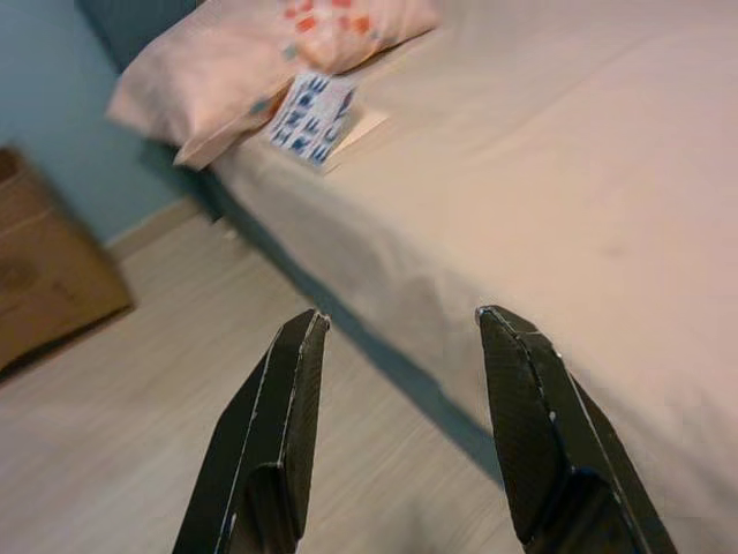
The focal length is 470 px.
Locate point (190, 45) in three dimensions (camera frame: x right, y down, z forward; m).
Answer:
(-0.325, -0.419, 0.850)

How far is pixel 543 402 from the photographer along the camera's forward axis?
0.08 meters

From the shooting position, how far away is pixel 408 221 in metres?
0.59

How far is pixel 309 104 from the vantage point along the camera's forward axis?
77.9 cm

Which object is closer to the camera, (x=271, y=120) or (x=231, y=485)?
(x=231, y=485)

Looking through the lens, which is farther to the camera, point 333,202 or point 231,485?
point 333,202

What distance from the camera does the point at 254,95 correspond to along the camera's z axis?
0.82 meters

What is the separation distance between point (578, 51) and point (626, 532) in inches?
37.02

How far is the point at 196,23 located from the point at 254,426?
998 millimetres

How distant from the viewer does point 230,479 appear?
66 millimetres

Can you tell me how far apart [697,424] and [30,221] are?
1.09m

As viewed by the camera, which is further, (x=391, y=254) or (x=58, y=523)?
(x=58, y=523)

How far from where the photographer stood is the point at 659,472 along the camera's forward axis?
0.42m

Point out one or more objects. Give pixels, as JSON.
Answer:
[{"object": "floor", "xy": [140, 404]}]

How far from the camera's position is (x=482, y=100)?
30.36 inches

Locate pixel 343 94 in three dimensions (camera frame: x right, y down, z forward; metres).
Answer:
(-0.045, -0.289, 0.740)

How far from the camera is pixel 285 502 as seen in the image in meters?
0.07

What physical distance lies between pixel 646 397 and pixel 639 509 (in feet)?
1.35
